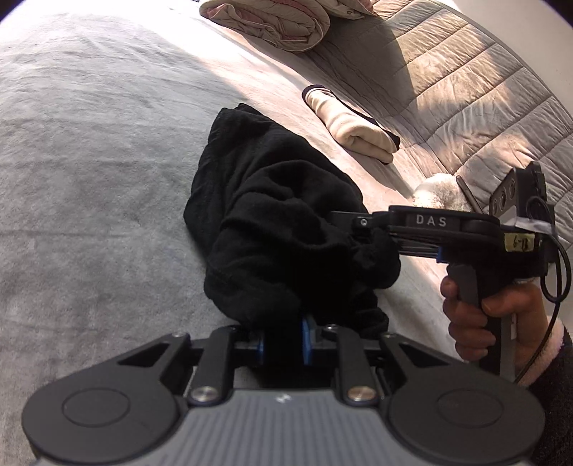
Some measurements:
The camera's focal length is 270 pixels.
How far does the surface at (155, 129) lie from the point of view of this shot?
A. 8.0 inches
B. 16.9 inches
Answer:
A
What's the depth of the surface at (231, 175) in this frame?
A. 7.0 inches
B. 13.0 inches
C. 3.8 inches
D. 2.1 inches
Answer:
A
which is deeper the surface at (432, 57) or the surface at (171, 108)
A. the surface at (171, 108)
B. the surface at (432, 57)
Answer:
B
